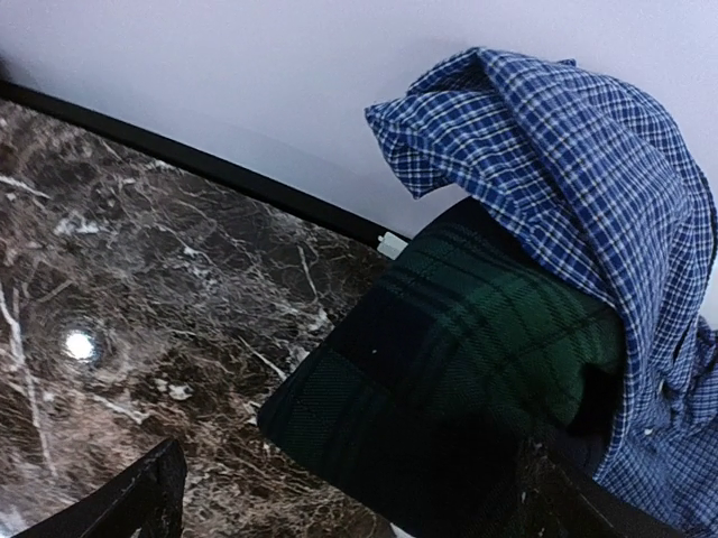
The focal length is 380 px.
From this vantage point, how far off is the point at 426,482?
About 104 millimeters from the camera.

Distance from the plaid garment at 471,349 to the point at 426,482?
Estimated: 44 millimeters.

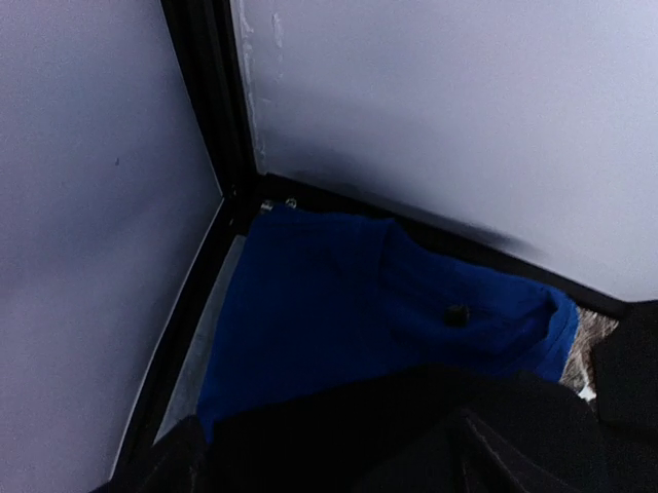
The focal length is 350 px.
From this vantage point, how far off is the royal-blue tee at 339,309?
About 220 millimeters from the camera.

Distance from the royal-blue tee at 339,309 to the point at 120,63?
Estimated: 193 millimeters.

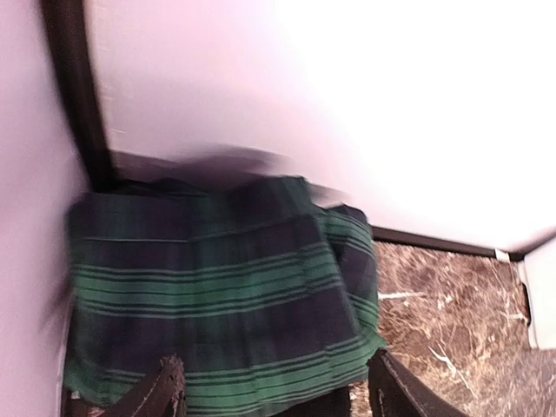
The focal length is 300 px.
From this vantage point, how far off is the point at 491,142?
About 271 millimeters from the camera.

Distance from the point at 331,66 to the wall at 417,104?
Estimated: 93 millimeters.

